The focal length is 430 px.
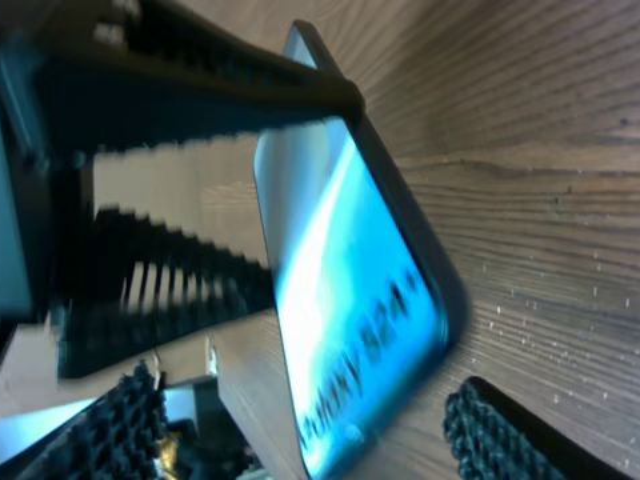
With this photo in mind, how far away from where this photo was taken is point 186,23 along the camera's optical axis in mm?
108

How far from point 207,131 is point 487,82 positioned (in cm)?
17.2

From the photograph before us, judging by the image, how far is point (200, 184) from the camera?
808 millimetres

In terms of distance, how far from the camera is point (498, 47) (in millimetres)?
212

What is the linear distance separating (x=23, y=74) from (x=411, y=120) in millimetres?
234

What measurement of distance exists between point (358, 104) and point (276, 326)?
1.455ft

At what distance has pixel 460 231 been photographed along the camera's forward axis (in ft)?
0.808

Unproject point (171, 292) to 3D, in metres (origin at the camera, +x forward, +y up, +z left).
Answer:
(0.149, -0.018, 0.051)

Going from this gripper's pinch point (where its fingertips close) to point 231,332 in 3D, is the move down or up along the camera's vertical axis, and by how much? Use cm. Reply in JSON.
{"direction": "down", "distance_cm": 12.2}

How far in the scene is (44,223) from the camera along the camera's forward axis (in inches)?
3.90

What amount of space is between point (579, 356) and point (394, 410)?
142 mm

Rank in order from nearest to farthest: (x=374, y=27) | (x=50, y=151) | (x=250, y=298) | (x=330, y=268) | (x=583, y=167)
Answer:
(x=50, y=151), (x=330, y=268), (x=250, y=298), (x=583, y=167), (x=374, y=27)

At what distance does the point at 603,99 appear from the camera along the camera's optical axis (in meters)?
0.172

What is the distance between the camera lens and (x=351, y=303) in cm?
10.6

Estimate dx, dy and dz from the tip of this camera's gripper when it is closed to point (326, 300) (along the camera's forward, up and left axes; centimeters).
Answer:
(2.4, 1.8, -0.2)

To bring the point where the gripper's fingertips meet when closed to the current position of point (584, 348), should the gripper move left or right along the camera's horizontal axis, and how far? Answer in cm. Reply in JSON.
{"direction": "right", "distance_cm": 11.7}

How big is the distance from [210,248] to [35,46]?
0.105 m

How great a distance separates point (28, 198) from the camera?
0.090 m

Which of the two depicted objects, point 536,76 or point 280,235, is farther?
point 536,76

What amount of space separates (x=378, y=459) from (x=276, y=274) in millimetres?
259

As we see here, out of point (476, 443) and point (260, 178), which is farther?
point (260, 178)

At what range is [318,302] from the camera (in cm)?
12.3

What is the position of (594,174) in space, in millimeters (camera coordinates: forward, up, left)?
(178, 27, -113)

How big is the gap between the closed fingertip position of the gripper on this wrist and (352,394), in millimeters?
11

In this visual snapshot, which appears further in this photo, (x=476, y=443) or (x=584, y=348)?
(x=584, y=348)

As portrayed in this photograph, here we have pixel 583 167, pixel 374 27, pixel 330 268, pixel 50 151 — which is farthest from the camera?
pixel 374 27

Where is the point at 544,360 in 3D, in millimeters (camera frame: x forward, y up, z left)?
(207, -58, -108)
